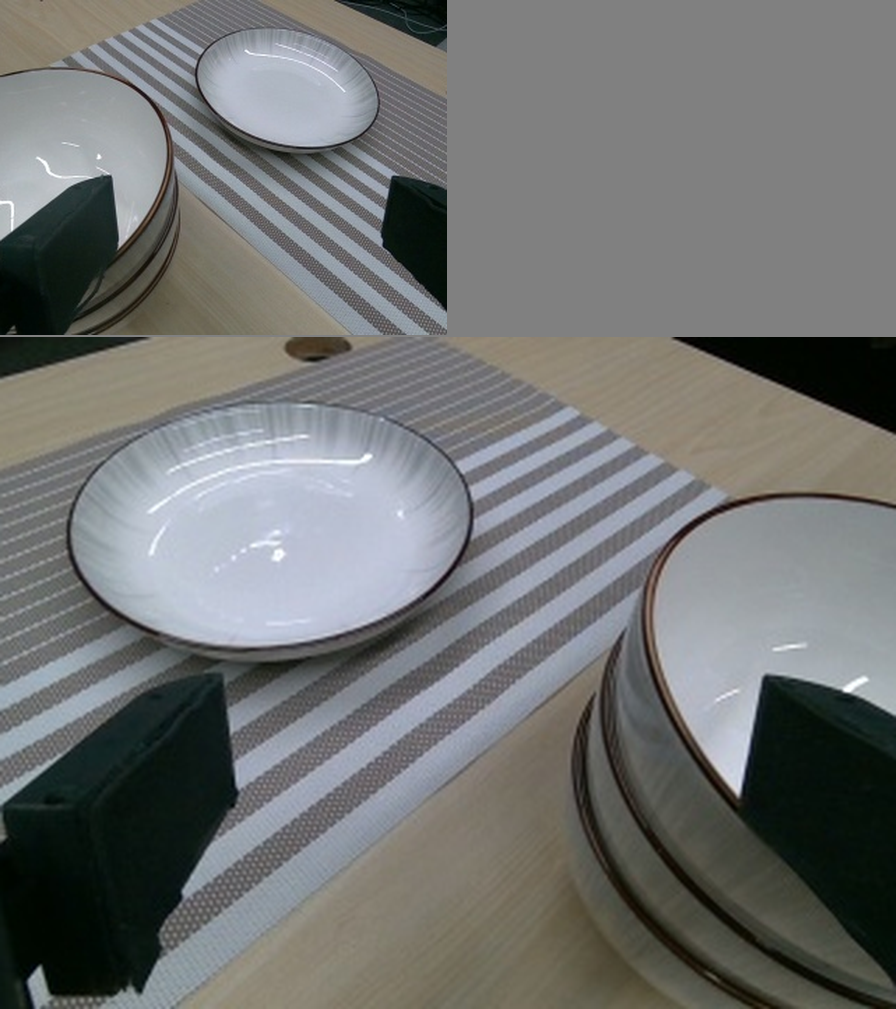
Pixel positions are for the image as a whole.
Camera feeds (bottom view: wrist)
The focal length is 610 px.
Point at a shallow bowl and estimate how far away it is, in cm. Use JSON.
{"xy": [267, 518], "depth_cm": 31.3}
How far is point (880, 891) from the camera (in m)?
0.070
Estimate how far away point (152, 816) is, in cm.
7.2
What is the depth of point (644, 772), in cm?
12.6
